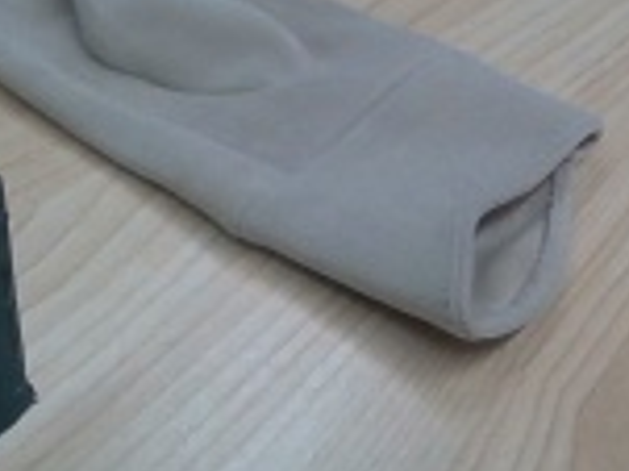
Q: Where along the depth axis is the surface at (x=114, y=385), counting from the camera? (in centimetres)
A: 17.3 cm
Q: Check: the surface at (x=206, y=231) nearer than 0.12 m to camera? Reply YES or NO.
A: NO
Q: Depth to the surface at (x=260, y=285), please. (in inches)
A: 7.6 in
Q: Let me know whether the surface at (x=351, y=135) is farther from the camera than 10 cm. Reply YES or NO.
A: YES
